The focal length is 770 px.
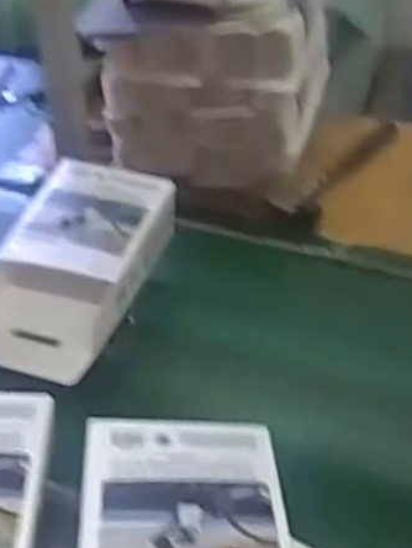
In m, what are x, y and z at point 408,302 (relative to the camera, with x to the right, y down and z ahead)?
(0.223, 0.031, 0.863)

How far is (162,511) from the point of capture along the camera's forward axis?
1.649 ft

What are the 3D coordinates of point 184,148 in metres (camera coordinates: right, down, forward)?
(-0.027, -0.159, 0.967)

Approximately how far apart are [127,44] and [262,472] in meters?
0.614

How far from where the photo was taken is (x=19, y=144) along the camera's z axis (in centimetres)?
119.9

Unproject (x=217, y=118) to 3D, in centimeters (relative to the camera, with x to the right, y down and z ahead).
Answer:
(1.4, -19.1, 94.1)

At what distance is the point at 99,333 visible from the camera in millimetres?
719

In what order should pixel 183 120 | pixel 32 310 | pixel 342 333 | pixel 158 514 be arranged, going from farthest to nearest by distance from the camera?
pixel 183 120, pixel 342 333, pixel 32 310, pixel 158 514

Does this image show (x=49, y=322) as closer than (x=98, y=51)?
Yes

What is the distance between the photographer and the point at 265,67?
938mm

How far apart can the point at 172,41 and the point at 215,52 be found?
60 millimetres

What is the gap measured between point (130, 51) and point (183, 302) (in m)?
0.339

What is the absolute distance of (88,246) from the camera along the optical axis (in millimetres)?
746

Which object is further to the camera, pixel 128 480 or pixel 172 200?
pixel 172 200

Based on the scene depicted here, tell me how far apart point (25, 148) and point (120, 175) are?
37.0 centimetres

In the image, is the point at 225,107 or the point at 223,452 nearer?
the point at 223,452

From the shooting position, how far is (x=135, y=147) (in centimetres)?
99.8

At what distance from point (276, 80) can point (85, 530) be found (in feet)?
1.953

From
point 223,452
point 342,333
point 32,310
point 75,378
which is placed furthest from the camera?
point 342,333

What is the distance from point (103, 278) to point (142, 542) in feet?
0.935

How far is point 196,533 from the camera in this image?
0.490m

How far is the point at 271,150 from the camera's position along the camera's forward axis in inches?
37.19

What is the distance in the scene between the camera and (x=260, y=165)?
37.74 inches
